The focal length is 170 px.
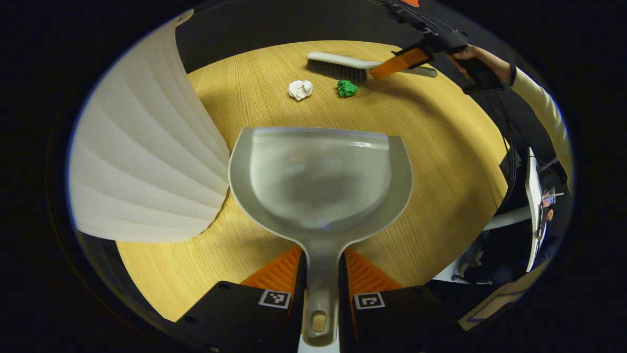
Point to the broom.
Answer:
(336, 66)

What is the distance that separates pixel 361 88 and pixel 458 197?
0.228 meters

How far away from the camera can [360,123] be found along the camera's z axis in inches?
7.62

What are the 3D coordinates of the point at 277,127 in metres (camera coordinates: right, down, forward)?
(-0.040, -0.061, 0.176)

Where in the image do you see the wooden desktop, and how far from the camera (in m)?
[436,146], 0.186 m

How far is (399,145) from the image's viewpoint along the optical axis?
16.0cm

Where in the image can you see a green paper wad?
(346, 88)

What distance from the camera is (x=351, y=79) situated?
22.7cm

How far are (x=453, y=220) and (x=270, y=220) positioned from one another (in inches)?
8.42

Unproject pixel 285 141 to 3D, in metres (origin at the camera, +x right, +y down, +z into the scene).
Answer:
(-0.031, -0.044, 0.179)

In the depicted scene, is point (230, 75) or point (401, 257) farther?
point (230, 75)

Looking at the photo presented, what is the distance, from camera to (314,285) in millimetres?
98

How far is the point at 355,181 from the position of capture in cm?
16.7

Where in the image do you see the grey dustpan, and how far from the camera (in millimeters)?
(320, 178), 170 millimeters

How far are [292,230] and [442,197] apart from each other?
0.581 feet

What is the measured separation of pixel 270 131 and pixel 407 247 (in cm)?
20.3

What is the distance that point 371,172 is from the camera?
0.169 meters

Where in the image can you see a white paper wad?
[300, 88]

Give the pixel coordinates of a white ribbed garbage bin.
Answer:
(141,157)

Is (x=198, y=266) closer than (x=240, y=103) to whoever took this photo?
Yes

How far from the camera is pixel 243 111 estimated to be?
0.650 ft

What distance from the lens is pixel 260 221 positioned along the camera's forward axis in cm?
13.2
